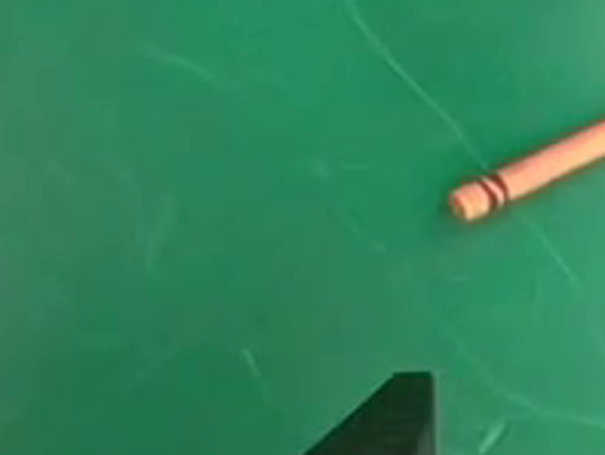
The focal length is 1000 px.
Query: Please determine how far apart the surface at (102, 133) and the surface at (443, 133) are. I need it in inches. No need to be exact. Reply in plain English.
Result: The distance is about 3 inches.
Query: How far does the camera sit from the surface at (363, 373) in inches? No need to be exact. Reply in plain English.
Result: I'd estimate 10 inches.
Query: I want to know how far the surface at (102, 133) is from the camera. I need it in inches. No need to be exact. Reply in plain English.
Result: Around 10 inches.
